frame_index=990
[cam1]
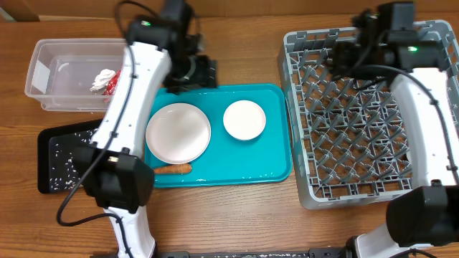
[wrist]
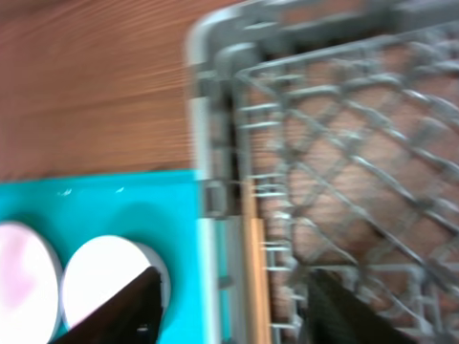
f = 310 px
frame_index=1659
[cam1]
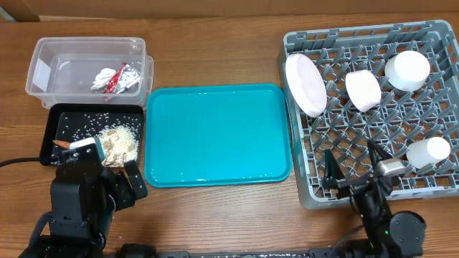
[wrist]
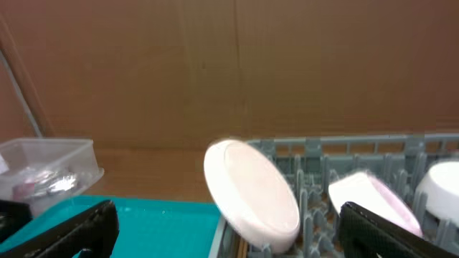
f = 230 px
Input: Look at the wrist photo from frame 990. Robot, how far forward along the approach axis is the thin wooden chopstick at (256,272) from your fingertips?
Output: About 15.5 cm.
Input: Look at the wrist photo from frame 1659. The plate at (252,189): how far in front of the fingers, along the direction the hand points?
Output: About 18.2 cm.
